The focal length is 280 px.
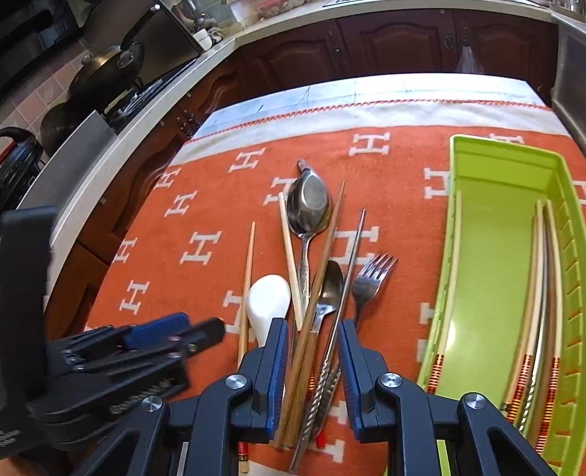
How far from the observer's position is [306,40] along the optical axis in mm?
754

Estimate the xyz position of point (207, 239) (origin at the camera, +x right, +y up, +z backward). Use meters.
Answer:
(-0.100, -0.001, -0.317)

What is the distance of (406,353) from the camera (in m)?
0.170

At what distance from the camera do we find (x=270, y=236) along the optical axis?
282 millimetres

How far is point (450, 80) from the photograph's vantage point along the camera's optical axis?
0.366 m

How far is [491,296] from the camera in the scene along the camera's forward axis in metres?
0.166

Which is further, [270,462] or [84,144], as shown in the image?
[84,144]

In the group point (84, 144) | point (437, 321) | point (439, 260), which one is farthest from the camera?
point (84, 144)

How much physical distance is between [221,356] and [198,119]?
65.8 cm

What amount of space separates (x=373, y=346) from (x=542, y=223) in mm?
187

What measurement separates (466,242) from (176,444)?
0.232 meters

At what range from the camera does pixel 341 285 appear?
213mm

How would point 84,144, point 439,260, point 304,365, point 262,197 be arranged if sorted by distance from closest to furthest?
point 304,365 < point 439,260 < point 262,197 < point 84,144

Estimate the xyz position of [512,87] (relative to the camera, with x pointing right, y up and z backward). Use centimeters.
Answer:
(36.2, 26.8, -31.1)

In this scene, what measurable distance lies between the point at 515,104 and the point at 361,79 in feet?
0.906

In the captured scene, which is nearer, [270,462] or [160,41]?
[270,462]

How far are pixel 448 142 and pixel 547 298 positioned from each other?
206mm

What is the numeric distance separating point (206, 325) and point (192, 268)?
0.136 meters

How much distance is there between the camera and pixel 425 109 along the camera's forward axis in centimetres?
32.4

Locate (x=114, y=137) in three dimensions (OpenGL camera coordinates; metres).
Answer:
(-0.392, 0.227, -0.493)

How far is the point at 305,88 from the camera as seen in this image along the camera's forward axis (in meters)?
0.493

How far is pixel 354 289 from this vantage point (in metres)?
0.197

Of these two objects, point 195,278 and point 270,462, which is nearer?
point 270,462
